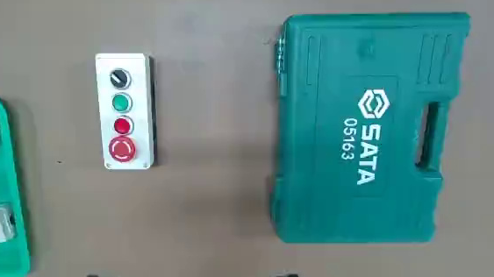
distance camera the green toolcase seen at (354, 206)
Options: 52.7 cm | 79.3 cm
52.7 cm
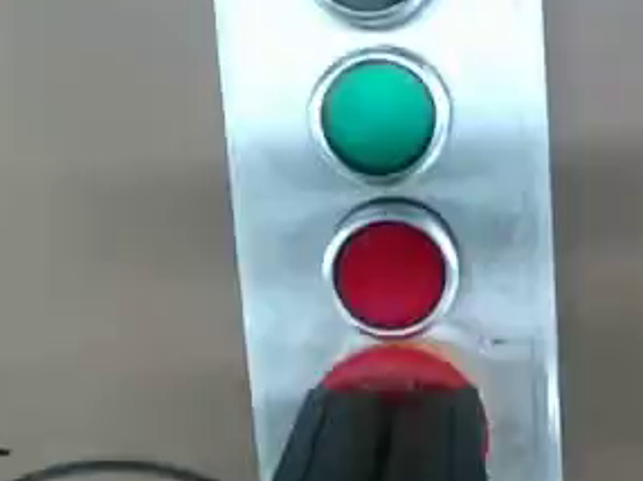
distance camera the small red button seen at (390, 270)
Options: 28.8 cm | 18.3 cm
18.3 cm
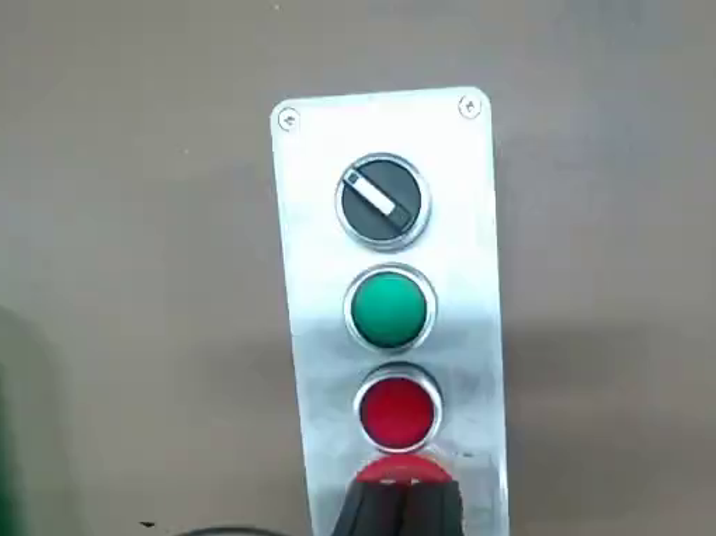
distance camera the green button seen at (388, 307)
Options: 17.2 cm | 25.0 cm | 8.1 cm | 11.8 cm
17.2 cm
